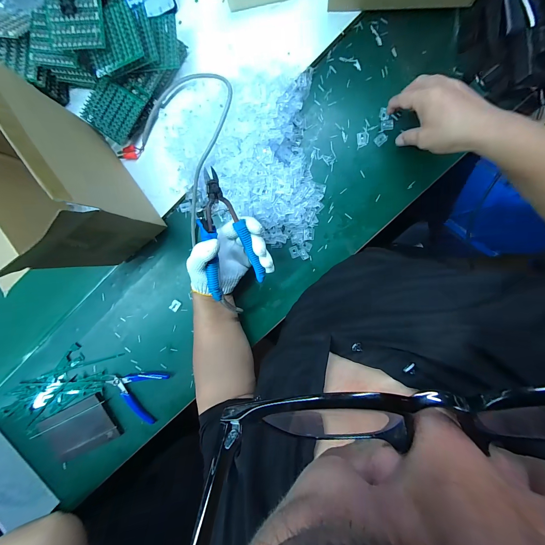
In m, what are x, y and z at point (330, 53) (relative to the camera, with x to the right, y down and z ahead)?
(0.103, -0.386, 0.455)

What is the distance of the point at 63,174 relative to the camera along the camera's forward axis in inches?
11.53

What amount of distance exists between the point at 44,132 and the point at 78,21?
0.722 ft

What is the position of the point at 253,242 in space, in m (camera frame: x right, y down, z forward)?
(-0.030, -0.047, 0.396)

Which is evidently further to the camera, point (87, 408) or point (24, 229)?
point (87, 408)

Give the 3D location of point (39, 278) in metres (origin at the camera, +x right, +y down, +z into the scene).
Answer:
(-0.491, 0.013, 0.544)

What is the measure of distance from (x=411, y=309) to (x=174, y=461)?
0.788 meters

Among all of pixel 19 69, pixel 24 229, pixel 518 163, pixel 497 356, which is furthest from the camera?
pixel 19 69

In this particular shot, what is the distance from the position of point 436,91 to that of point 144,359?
25.61 inches

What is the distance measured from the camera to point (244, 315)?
488 mm

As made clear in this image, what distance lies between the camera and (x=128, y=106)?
0.442 m

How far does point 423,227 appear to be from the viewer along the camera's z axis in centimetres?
57.7

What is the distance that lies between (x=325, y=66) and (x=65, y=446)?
0.878 m

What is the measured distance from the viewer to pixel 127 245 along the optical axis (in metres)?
0.447

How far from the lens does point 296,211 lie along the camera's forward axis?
17.94 inches

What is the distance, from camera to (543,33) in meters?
0.383

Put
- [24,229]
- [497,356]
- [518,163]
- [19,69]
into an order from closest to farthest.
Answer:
[497,356] < [518,163] < [24,229] < [19,69]

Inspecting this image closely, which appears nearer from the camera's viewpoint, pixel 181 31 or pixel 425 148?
pixel 425 148

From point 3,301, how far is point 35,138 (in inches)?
16.93

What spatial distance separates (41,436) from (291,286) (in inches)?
22.85

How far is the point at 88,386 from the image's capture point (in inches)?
20.10

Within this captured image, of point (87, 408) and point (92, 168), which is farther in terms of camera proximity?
point (87, 408)

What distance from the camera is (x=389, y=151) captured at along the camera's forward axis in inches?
18.00
